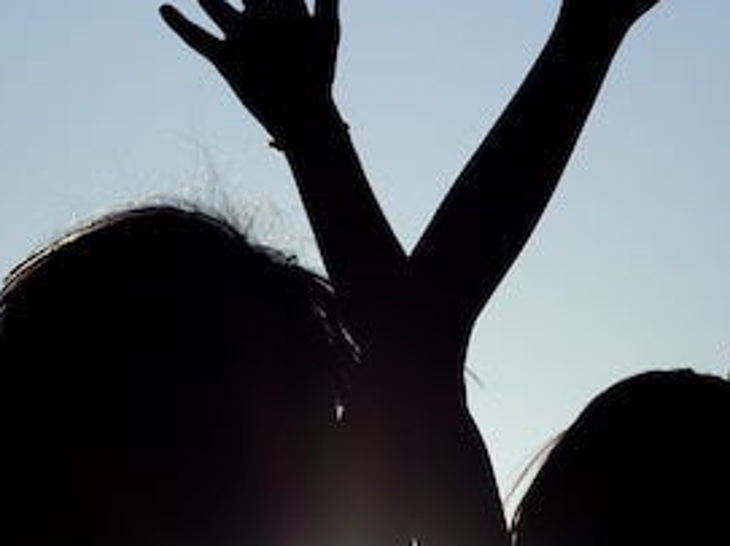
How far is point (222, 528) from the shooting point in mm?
2785

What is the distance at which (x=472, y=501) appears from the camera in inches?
119

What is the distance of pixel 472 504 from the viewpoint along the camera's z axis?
303cm

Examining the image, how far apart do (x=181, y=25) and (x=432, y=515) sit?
1.02m

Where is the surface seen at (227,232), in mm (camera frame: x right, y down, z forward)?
(-246, -72, 3302)

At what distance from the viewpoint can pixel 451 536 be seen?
119 inches

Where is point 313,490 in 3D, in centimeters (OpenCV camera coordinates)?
(-8, 34, 293)

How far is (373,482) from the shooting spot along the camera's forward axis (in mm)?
3016

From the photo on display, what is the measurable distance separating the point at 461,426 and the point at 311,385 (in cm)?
26

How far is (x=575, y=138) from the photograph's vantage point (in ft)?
12.0

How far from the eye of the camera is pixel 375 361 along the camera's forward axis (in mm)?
3042

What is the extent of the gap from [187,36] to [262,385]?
747 mm

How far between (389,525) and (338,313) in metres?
0.41

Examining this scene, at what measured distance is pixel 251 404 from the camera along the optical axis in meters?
2.93

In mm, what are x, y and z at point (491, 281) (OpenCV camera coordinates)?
(236, 15, 3453)

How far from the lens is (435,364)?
3.08m
